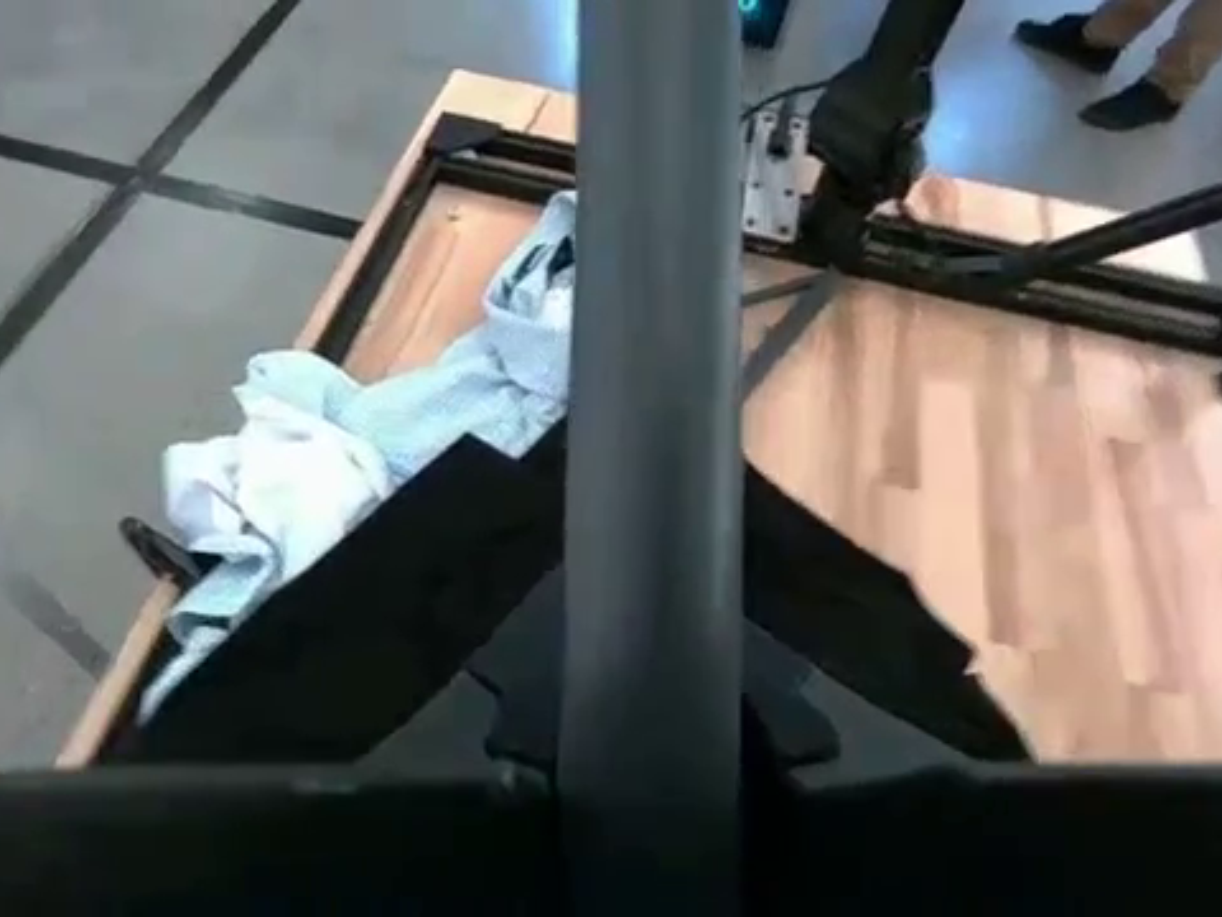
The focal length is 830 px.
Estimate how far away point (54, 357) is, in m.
1.655
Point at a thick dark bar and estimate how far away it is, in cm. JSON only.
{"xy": [1154, 225], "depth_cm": 63.8}
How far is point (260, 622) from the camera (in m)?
0.464
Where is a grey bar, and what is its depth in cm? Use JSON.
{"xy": [650, 548], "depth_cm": 5.9}
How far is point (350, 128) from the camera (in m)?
2.145
